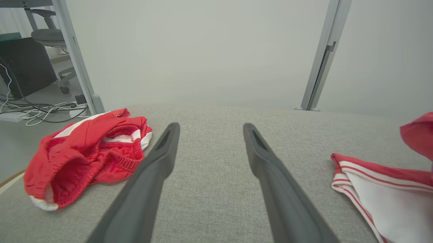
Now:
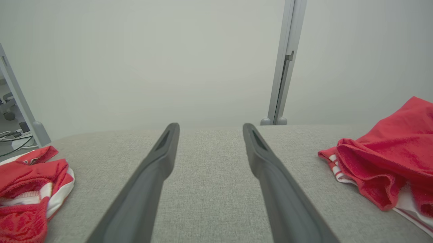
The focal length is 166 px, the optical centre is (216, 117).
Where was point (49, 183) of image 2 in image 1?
[138, 130]
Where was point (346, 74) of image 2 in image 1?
[389, 68]
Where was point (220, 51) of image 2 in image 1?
[262, 38]
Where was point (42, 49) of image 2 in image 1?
[106, 31]
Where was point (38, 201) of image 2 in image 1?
[131, 141]
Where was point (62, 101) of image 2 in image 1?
[118, 78]
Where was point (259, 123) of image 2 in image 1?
[293, 108]
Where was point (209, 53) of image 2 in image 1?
[251, 40]
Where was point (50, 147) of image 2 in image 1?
[125, 109]
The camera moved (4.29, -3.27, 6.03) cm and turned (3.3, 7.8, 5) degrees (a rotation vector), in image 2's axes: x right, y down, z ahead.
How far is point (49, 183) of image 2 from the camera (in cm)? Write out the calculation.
Match in image 1: (138, 130)
Lens distortion: too large to triangulate
Estimated depth ≈ 19.5 cm
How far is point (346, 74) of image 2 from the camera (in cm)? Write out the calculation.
Match in image 1: (389, 68)
Lens distortion: too large to triangulate
Estimated depth ≈ 59.8 cm
